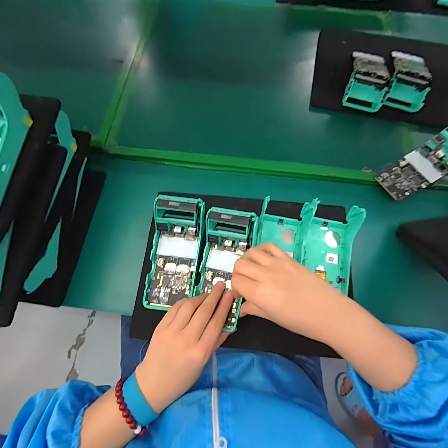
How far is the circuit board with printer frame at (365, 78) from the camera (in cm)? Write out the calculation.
Edges: (373, 54), (361, 110)
Physical size ≈ 11.8 cm
Size in the image = √((373 - 361)² + (110 - 54)²) = 57 px
Focal length ≈ 220 px
Distance = focal length × physical size / size in the image = 220 × 11.8 / 57 = 45.5 cm
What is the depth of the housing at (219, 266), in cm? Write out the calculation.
Edges: (243, 211), (224, 330)
Physical size ≈ 18.0 cm
Size in the image = √((243 - 224)² + (330 - 211)²) = 121 px
Distance = focal length × physical size / size in the image = 220 × 18.0 / 121 = 32.7 cm
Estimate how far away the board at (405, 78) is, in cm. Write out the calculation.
Edges: (414, 55), (405, 111)
Physical size ≈ 11.8 cm
Size in the image = √((414 - 405)² + (111 - 55)²) = 57 px
Distance = focal length × physical size / size in the image = 220 × 11.8 / 57 = 45.5 cm
